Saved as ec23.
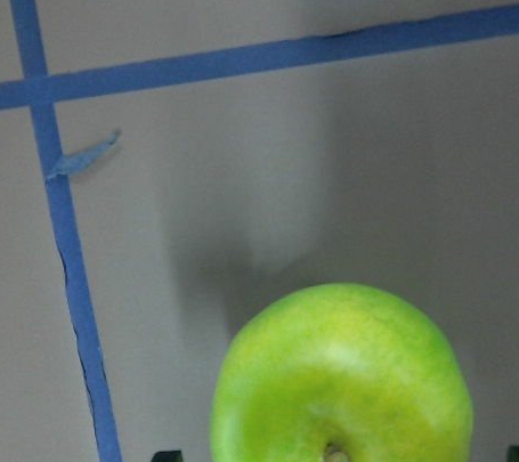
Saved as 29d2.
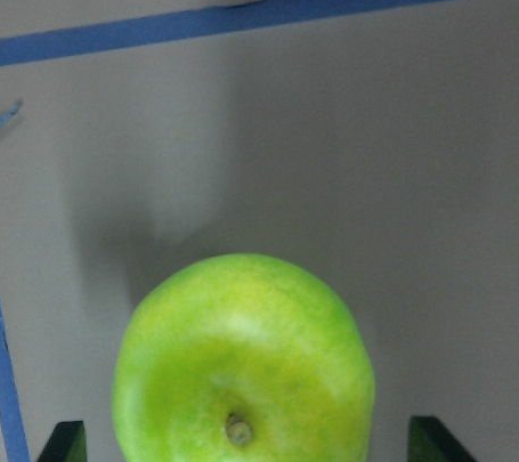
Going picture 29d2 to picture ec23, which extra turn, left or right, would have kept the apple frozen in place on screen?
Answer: right
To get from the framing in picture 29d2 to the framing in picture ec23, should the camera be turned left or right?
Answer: left
